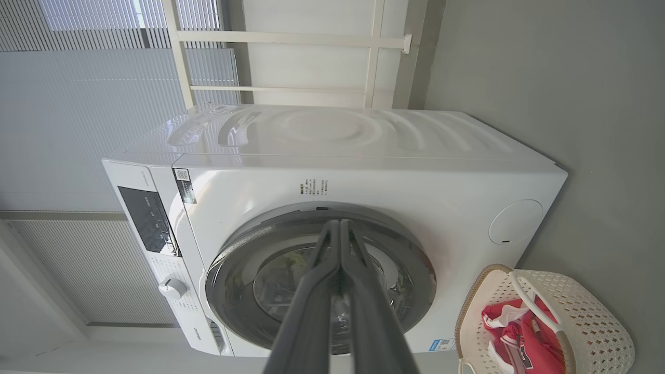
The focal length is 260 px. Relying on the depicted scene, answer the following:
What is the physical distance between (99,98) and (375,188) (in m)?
1.312

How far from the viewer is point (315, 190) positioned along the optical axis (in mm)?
408

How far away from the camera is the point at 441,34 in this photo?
2.858 ft

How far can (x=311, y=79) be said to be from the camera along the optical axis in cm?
104.3

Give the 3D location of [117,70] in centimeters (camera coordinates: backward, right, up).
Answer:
(-100.6, -89.1, 47.0)

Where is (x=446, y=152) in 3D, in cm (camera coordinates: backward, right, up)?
(-47.6, 21.3, 6.0)

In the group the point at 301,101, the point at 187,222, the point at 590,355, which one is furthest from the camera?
the point at 301,101

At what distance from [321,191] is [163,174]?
252 mm

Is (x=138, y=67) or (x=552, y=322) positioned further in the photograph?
(x=138, y=67)

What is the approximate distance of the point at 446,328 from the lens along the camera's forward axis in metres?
0.638

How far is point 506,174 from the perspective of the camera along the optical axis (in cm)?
40.9

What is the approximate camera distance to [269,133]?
0.515 meters

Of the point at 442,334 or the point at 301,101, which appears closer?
the point at 442,334

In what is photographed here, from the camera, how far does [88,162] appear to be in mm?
1185

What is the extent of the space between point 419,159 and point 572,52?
31.5cm

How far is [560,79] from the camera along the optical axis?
17.29 inches

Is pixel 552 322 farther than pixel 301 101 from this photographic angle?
No

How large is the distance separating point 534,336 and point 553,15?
571 mm

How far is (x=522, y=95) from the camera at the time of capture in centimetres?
53.0

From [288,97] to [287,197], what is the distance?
0.774m

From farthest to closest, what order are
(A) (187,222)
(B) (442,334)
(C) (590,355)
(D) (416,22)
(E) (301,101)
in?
(E) (301,101), (D) (416,22), (B) (442,334), (A) (187,222), (C) (590,355)

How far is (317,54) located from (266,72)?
22.0 cm

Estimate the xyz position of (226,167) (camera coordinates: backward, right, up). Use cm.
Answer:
(-39.5, -16.6, 2.6)
